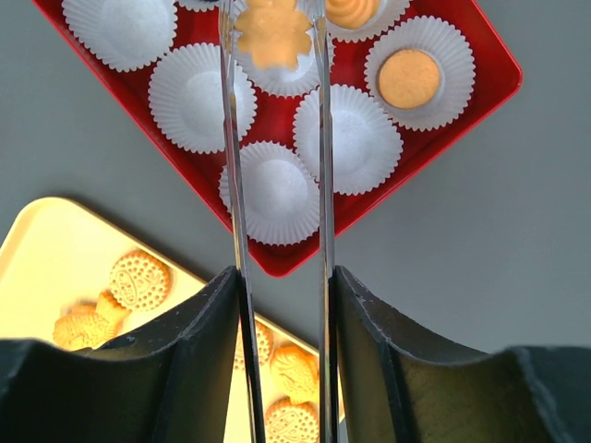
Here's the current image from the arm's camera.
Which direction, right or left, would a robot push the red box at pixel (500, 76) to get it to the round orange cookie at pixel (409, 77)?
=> left
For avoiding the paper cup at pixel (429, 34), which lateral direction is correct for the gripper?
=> left
